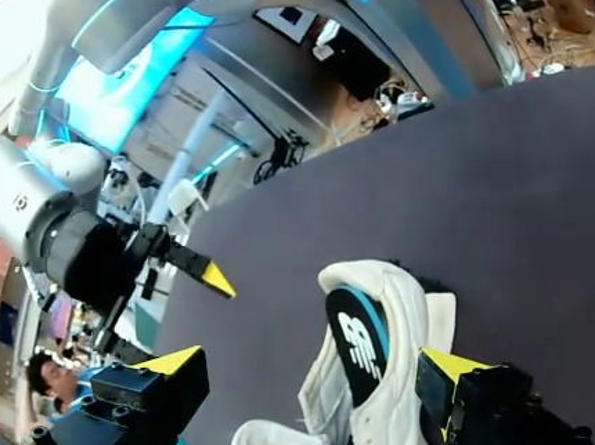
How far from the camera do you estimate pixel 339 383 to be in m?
0.217

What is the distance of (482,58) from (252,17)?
142.8 cm

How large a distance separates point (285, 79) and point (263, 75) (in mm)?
162

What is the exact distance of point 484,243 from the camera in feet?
0.791

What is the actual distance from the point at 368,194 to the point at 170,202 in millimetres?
1758

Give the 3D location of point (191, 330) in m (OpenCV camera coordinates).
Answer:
(-0.267, 0.266, 0.661)

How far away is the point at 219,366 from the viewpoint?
496mm

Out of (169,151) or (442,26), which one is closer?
(442,26)

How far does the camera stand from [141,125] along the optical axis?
12.189 ft

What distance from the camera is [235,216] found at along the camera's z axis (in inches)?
29.42

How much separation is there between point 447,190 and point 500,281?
0.127 m

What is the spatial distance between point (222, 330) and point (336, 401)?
39.1 centimetres

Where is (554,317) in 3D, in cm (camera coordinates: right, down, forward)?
(20.6, 7.3, 15.8)

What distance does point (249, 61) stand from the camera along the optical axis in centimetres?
161.7

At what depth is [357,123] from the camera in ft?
6.469

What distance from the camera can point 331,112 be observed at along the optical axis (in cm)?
216.6

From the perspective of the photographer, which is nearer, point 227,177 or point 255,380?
point 255,380

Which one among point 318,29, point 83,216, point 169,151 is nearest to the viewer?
point 83,216

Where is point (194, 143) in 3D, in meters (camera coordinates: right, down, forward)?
(-0.904, -0.704, 2.396)

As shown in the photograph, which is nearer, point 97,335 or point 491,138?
point 97,335

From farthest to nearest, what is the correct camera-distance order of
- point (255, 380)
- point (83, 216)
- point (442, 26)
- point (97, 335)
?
point (442, 26), point (255, 380), point (97, 335), point (83, 216)

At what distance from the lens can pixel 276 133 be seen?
2662mm

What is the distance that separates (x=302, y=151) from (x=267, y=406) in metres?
2.214
